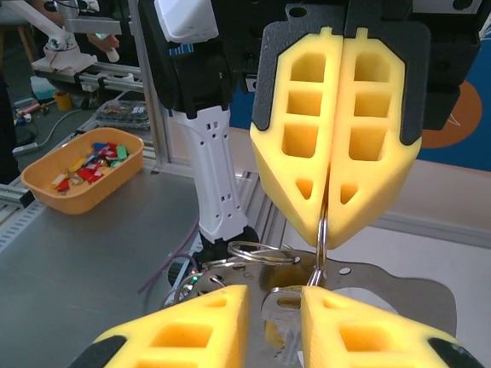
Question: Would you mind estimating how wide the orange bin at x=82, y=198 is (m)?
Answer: My estimate is 0.248 metres.

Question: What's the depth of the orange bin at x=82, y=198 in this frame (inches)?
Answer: Roughly 26.4 inches.

